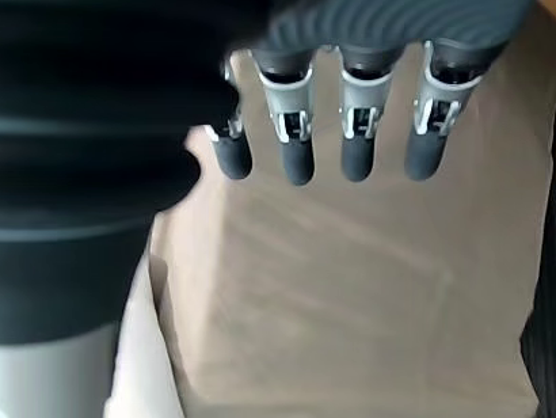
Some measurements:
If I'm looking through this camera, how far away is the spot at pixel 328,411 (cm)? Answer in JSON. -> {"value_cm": 42.0}
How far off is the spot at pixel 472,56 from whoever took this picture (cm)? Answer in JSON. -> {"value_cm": 10.6}
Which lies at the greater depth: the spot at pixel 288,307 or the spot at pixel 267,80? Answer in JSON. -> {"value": "spot at pixel 288,307"}
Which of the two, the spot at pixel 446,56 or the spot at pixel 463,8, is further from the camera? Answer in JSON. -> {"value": "spot at pixel 446,56"}
